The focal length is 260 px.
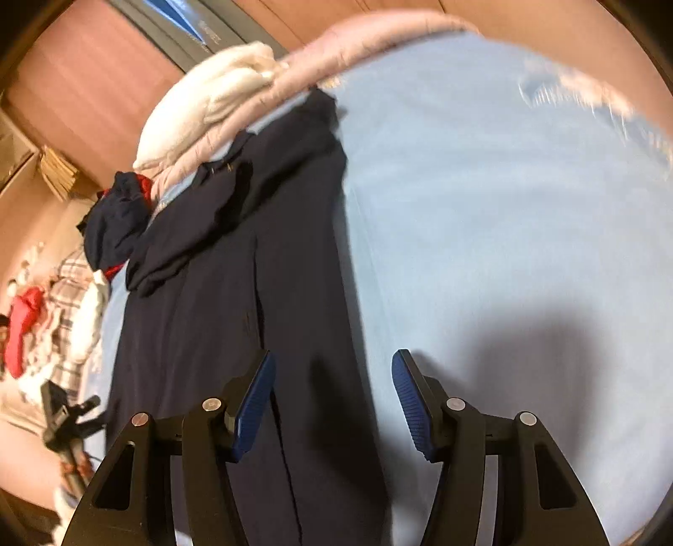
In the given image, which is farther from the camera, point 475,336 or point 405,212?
point 405,212

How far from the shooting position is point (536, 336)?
10.0 cm

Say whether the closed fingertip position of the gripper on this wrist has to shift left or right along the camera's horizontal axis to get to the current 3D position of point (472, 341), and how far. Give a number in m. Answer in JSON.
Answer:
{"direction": "right", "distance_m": 0.069}

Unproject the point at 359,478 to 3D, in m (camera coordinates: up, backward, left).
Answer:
(-0.098, -0.109, -0.012)

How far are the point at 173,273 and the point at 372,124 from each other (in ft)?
1.04

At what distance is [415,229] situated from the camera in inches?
6.75

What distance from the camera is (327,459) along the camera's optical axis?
12.0 cm

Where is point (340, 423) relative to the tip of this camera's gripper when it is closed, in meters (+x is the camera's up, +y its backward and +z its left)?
(-0.036, 0.002, -0.001)

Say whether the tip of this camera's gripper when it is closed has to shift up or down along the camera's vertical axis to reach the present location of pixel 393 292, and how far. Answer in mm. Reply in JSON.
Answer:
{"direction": "up", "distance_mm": 35}

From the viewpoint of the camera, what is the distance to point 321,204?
20.7 cm

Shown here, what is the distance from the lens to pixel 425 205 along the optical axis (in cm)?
17.8

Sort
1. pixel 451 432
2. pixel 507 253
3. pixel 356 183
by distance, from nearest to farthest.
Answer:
pixel 451 432 < pixel 507 253 < pixel 356 183

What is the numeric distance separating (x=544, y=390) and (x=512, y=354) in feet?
0.09

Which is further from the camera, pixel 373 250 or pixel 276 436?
pixel 373 250

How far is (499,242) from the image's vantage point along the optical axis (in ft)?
0.44

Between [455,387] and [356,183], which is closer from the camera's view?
[455,387]

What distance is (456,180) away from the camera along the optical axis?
0.18 metres

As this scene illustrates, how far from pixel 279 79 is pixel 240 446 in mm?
680

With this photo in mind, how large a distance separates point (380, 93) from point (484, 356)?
15.50 inches

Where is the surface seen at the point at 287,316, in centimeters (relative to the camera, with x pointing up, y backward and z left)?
(-1.8, -17.4, 3.3)

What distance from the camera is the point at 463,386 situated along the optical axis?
0.11 meters

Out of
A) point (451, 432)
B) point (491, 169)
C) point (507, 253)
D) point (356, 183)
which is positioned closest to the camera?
point (451, 432)

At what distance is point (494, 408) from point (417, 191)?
162 mm

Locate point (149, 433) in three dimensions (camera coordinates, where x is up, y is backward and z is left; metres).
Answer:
(-0.045, -0.056, 0.058)

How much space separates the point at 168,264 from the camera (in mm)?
296

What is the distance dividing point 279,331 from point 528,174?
0.719 ft

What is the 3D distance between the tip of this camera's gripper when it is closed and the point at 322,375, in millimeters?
21
